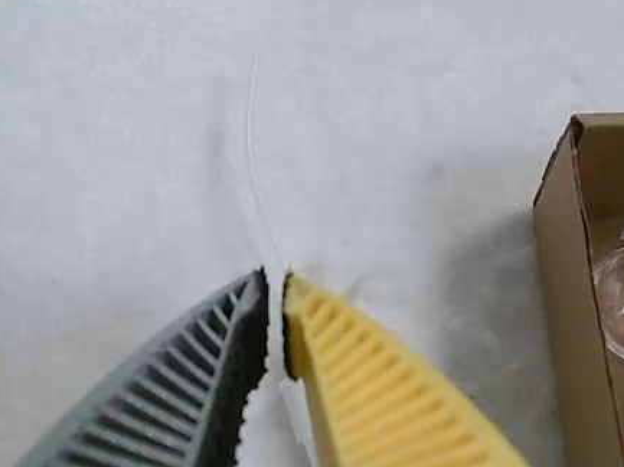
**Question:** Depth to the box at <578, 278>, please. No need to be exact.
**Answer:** Roughly 0.17 m from the viewpoint.

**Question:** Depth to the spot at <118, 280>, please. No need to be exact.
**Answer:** Roughly 0.20 m from the viewpoint.

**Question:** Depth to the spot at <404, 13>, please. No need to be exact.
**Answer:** Roughly 0.24 m from the viewpoint.

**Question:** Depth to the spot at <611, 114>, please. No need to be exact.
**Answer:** Roughly 0.17 m from the viewpoint.

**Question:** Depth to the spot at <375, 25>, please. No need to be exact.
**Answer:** Roughly 0.24 m from the viewpoint.

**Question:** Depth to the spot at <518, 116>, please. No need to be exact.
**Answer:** Roughly 0.22 m from the viewpoint.

